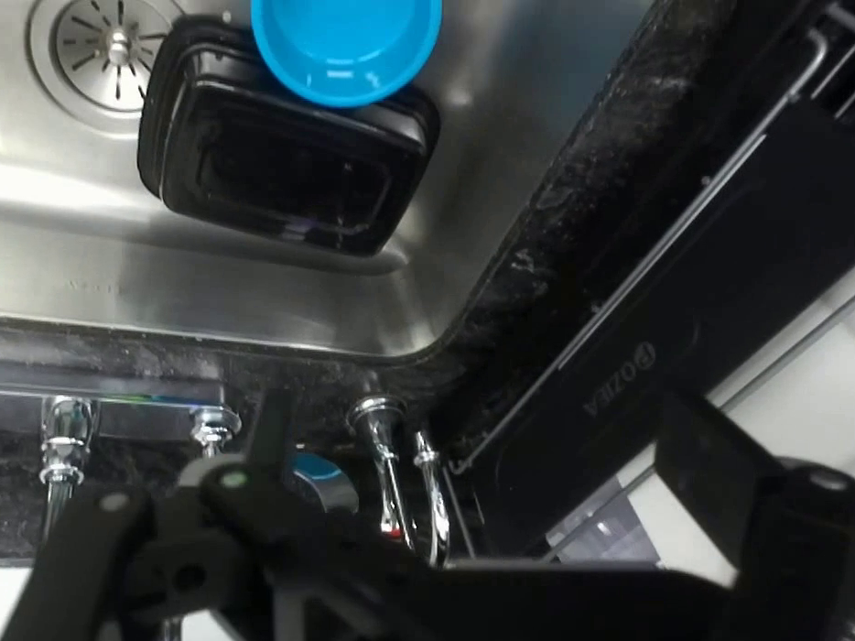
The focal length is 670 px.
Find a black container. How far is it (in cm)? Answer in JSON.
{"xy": [265, 163], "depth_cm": 48.2}
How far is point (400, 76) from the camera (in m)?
0.450
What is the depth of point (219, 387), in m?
0.520
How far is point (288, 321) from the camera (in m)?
0.547
